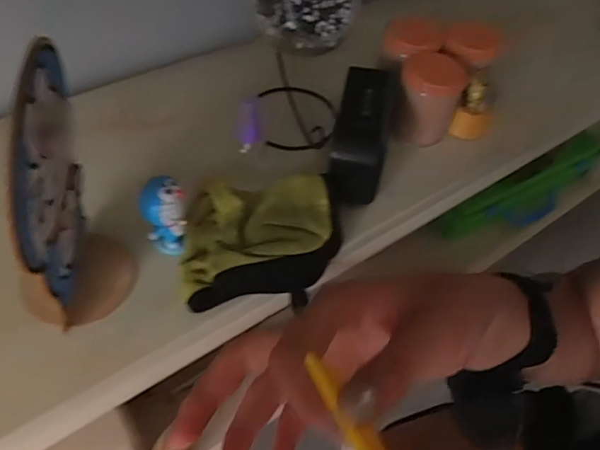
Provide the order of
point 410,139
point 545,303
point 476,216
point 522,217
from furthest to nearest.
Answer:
point 522,217 > point 476,216 > point 410,139 > point 545,303

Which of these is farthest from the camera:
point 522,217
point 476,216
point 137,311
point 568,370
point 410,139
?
point 522,217

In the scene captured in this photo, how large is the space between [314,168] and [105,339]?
10.25 inches

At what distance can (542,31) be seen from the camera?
0.721 metres

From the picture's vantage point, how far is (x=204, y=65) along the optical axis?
0.566 metres

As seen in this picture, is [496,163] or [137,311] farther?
[496,163]

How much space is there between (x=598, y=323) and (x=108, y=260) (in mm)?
386

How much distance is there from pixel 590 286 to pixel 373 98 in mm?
243

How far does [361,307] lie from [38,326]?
0.923 ft

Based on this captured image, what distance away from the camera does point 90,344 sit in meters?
0.381

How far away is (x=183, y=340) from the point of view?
405 mm

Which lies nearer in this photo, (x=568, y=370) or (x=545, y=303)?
(x=545, y=303)

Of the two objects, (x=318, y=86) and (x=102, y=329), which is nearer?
(x=102, y=329)

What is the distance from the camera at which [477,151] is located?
1.880 ft

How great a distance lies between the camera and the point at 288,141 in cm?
52.8

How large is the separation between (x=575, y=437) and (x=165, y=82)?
525mm

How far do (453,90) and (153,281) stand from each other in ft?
1.136

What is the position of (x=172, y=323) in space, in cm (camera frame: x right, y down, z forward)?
(-10.3, 8.0, 40.6)

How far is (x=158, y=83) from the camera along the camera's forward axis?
0.567 m

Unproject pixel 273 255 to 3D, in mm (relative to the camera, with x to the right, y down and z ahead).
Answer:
(-21, 24, 399)

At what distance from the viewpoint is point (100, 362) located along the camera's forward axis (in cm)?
37.7

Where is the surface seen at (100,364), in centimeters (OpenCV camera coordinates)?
(-15.0, 10.5, 37.7)

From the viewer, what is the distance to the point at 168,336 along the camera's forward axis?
0.399 meters
